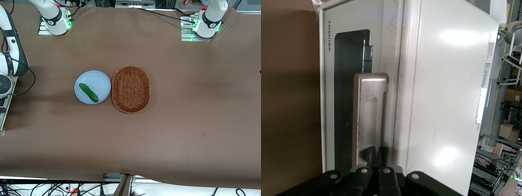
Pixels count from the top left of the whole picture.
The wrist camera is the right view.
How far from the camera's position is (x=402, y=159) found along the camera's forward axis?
155mm

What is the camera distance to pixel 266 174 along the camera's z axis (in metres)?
0.272

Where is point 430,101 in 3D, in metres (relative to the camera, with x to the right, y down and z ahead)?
(0.037, 0.003, 0.166)

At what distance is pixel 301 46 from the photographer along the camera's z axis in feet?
0.878

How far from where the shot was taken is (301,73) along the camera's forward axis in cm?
27.6

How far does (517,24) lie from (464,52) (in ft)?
6.895

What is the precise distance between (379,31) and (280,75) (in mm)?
187

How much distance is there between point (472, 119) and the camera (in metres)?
0.253

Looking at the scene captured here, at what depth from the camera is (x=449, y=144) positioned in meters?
0.217

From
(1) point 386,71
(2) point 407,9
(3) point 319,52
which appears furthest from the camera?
(3) point 319,52

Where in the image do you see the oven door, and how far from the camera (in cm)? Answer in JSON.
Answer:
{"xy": [344, 99], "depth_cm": 22.1}

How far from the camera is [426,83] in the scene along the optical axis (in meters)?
0.157

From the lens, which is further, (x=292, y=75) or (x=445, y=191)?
(x=292, y=75)

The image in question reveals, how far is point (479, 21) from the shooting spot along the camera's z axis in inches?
8.10

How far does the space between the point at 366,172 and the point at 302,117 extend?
229 millimetres

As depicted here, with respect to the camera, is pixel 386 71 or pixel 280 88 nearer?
pixel 386 71

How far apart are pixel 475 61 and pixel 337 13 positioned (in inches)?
7.32

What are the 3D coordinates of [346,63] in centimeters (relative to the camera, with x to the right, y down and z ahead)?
(-5.4, -4.2, 20.8)
